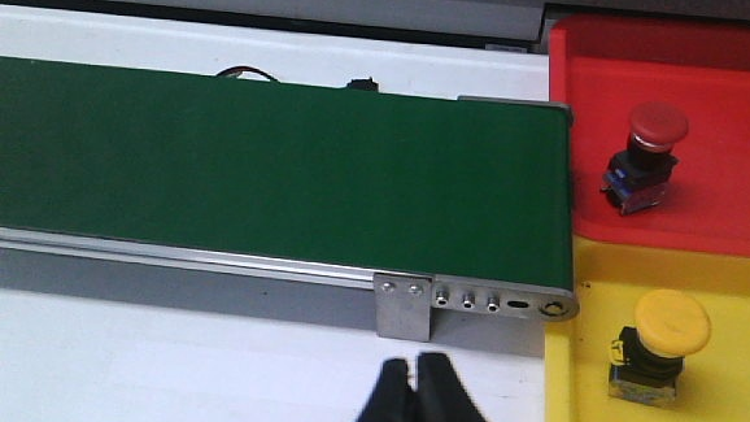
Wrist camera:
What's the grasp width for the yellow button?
approx. 3.6 cm
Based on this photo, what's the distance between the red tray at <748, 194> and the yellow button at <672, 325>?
approx. 20.5 cm
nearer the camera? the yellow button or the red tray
the yellow button
